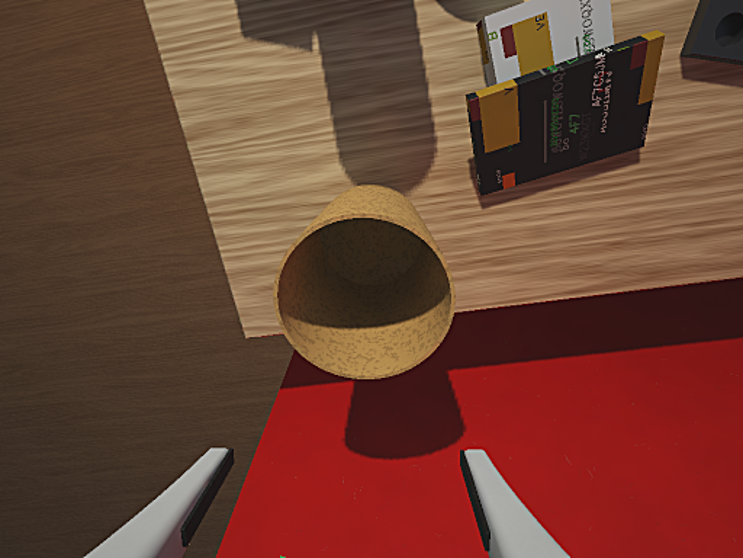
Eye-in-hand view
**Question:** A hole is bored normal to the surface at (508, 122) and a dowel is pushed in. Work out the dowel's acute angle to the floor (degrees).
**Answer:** about 66°

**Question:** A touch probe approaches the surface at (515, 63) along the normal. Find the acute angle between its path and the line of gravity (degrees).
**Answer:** about 0°

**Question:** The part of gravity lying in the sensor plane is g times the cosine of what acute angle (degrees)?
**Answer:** about 68°

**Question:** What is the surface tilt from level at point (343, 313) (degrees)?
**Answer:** about 87°

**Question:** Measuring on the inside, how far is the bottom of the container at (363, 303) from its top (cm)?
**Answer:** about 13.6 centimeters

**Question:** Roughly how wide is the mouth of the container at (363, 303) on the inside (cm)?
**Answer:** about 10.5 centimeters

